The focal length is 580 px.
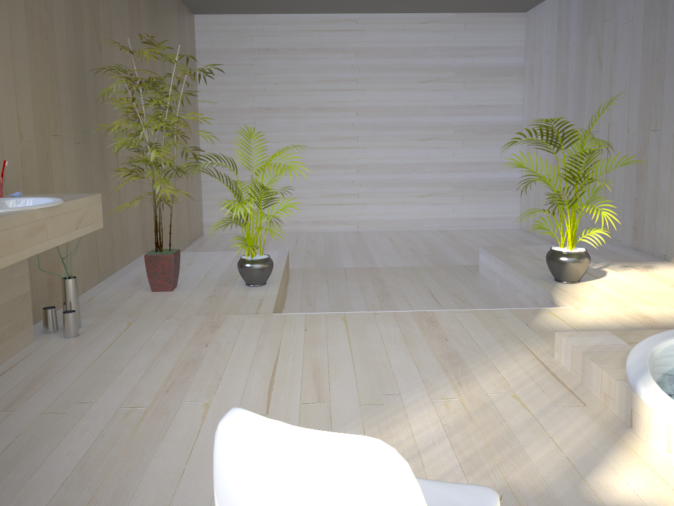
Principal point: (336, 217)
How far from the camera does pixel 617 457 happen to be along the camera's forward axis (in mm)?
1883

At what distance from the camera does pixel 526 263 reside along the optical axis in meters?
4.84

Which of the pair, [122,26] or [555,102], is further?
[555,102]

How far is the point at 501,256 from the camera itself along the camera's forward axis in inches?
202

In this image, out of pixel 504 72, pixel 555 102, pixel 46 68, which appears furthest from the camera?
pixel 504 72

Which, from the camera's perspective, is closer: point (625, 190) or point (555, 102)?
point (625, 190)

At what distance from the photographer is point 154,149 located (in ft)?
12.4

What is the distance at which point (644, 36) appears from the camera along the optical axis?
5177mm

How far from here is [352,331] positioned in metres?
3.17

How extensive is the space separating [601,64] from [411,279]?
2981mm

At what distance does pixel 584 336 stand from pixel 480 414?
0.79 meters

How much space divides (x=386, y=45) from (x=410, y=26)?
43 centimetres

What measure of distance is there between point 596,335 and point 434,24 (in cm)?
626

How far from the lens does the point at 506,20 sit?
26.5ft

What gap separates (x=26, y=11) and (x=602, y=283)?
408 centimetres

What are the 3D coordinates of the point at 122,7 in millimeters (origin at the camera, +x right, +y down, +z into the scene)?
(-1832, -1798, 4983)

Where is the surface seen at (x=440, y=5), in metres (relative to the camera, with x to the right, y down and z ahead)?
(1.35, -2.76, 7.59)

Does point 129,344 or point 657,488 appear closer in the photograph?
point 657,488

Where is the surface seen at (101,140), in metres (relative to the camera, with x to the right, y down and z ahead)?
(-1.79, -0.59, 4.44)

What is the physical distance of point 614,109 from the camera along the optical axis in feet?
18.7

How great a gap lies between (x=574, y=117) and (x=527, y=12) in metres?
2.19

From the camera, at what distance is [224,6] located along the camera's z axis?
7472 millimetres

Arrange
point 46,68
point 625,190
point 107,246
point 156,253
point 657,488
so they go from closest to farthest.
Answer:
point 657,488, point 46,68, point 156,253, point 107,246, point 625,190
